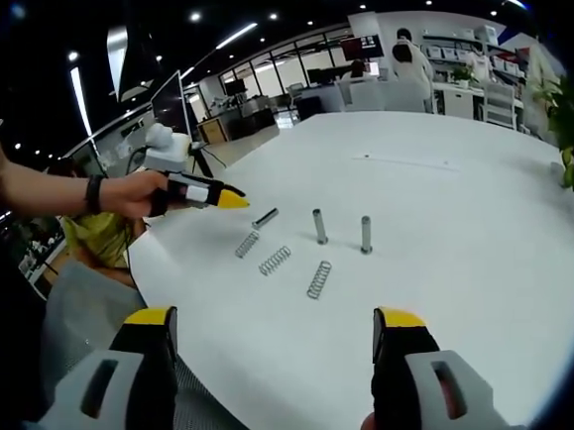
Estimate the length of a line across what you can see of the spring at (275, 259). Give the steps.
Real span ≈ 5.6 cm
Edges: (262, 271), (289, 248)
Span in pixels = √((289 - 262)² + (271 - 248)²) = 35 px
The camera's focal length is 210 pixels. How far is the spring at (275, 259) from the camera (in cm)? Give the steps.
Distance = focal length × real span / span in pixels = 210 × 5.6 / 35 = 33.6 cm
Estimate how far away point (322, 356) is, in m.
0.18
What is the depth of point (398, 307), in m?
0.19
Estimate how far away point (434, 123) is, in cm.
59.5
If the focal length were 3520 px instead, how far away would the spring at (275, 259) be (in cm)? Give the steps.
Distance = focal length × real span / span in pixels = 3520 × 5.6 / 35 = 563.2 cm
